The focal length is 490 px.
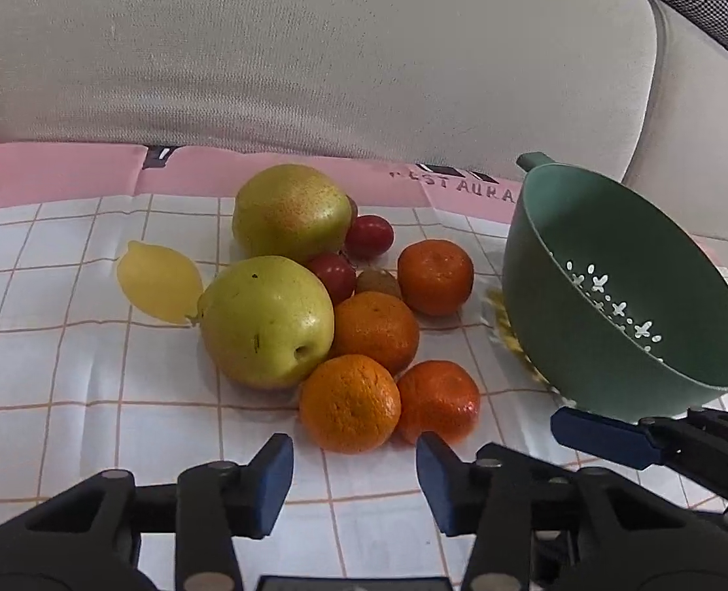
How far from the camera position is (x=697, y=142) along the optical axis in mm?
541

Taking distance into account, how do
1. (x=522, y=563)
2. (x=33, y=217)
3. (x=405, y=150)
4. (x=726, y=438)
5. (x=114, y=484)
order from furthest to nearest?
(x=405, y=150) > (x=33, y=217) > (x=726, y=438) > (x=114, y=484) > (x=522, y=563)

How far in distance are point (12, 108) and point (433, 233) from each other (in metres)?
0.40

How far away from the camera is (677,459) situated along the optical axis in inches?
6.17

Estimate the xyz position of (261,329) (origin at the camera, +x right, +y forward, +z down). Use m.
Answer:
(-0.043, 0.200, 0.014)

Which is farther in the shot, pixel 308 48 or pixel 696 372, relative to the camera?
pixel 308 48

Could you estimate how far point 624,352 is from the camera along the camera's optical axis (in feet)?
0.69

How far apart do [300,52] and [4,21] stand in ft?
0.92

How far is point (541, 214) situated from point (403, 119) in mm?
178

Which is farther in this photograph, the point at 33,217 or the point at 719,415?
the point at 33,217

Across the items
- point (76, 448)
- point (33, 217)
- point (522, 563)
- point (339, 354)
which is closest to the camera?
point (522, 563)

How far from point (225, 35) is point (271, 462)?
1.236 feet

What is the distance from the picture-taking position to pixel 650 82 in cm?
49.1

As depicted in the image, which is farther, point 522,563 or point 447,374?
point 447,374

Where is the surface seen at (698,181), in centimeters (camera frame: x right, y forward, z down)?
(48.7, 57.6, -17.5)

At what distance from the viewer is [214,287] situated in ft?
0.70

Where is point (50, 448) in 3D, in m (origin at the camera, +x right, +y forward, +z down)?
(-0.142, 0.179, 0.067)

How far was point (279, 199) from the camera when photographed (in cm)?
25.7

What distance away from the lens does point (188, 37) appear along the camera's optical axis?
1.166 ft

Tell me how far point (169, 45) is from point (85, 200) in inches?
6.34

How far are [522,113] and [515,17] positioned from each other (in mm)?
104

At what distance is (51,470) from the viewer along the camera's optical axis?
17.3cm

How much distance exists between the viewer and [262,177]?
0.867 ft
